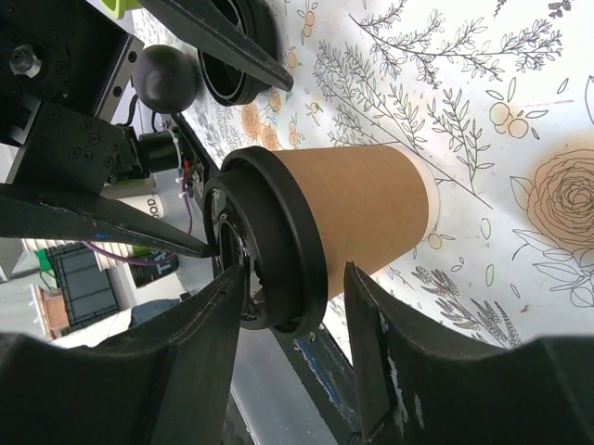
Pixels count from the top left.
The lateral correction needed for the takeout coffee at x=356, y=208 is to the right.
The distance between the camera and the takeout coffee at x=356, y=208 comes out to 16 centimeters.
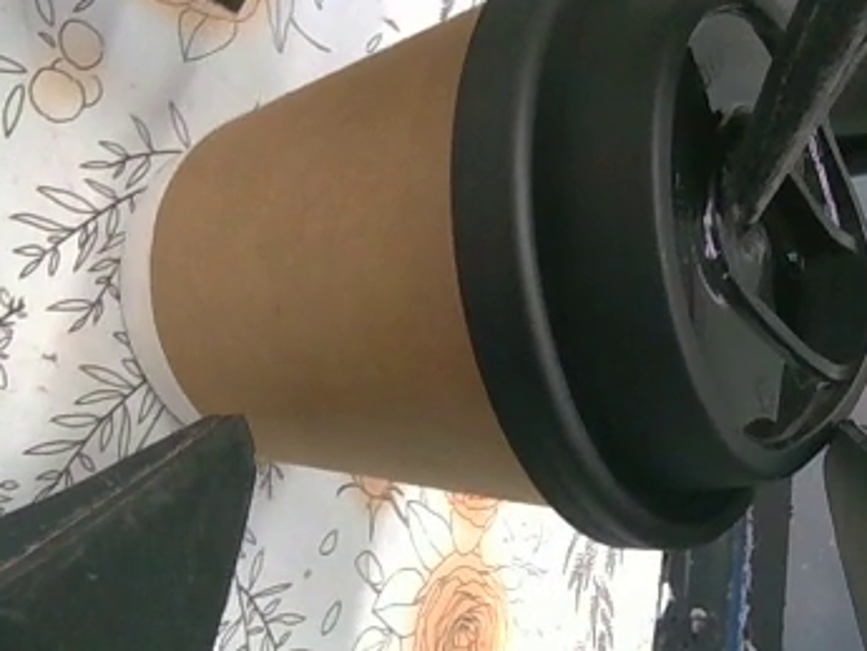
The distance between the camera and the black lid at x=619, y=240 comes out to 11 centimeters.
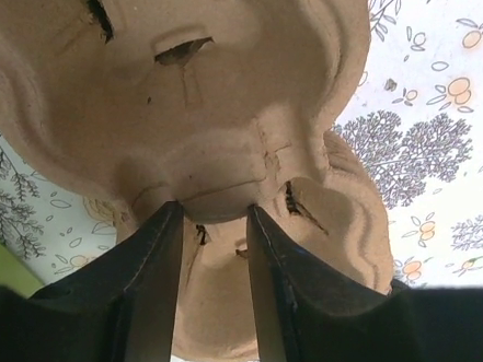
The distance between the camera and the pulp carrier at x=127, y=37 comes out to 15 centimeters.
